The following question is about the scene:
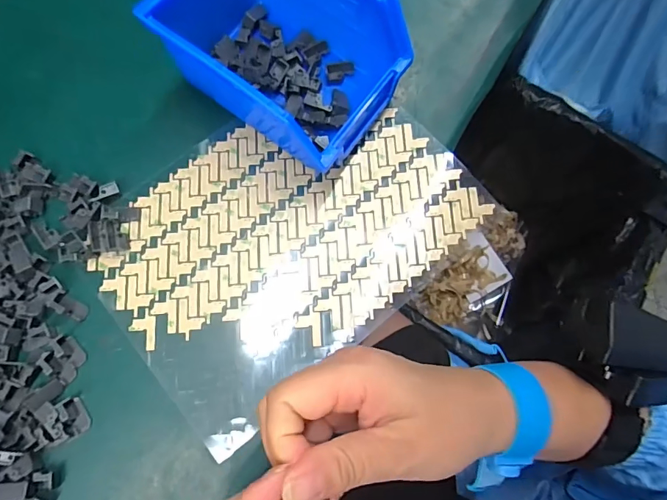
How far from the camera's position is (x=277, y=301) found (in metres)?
0.298

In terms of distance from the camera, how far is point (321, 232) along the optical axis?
0.309 metres

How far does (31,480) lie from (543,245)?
63.3 cm

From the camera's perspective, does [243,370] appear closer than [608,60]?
Yes

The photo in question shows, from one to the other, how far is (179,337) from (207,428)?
2.38 inches

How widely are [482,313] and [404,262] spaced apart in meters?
0.423

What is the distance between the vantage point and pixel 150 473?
0.274m

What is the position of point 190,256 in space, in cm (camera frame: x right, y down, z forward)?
(-9.8, 0.4, 30.2)

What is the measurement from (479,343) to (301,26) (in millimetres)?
327

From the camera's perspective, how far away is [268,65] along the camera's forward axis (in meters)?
0.323

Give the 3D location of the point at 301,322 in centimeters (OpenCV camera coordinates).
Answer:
(-2.1, 4.8, 29.4)

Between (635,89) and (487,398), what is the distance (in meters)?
0.449

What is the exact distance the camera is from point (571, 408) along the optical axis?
0.717ft

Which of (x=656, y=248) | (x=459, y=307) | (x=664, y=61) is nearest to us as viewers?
(x=664, y=61)

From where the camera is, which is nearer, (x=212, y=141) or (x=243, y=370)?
(x=243, y=370)

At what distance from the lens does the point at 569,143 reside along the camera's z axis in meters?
0.533

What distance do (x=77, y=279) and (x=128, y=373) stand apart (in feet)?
0.239

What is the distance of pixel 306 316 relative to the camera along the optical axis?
0.295 metres

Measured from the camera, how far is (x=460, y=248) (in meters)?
0.686

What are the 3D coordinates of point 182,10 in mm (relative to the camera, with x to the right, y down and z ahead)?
(-95, -150, 278)

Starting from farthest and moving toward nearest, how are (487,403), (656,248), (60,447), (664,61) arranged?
(656,248)
(664,61)
(60,447)
(487,403)

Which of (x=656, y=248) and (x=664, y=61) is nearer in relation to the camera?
(x=664, y=61)

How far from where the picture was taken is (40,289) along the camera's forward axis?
0.286 m
